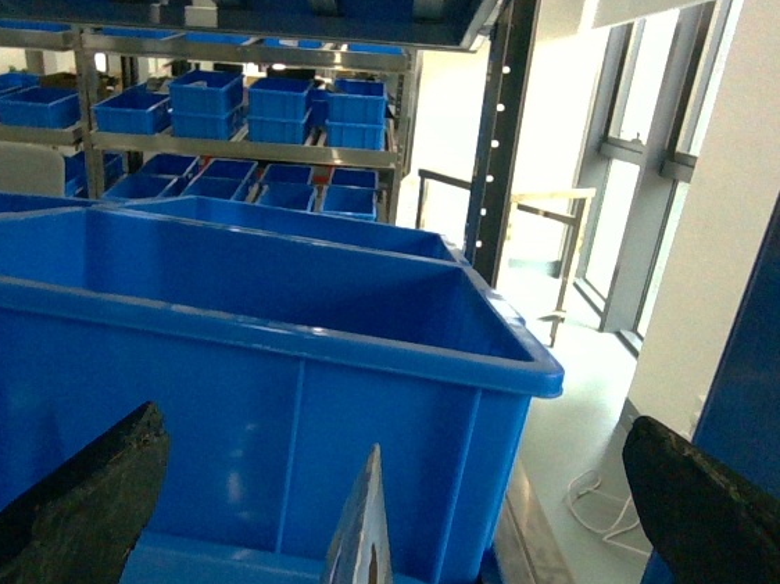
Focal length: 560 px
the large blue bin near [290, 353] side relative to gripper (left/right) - left
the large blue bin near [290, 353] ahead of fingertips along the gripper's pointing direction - 16.9 centimetres
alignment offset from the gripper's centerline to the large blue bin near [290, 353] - left by 4.2 centimetres, down by 10.9 centimetres
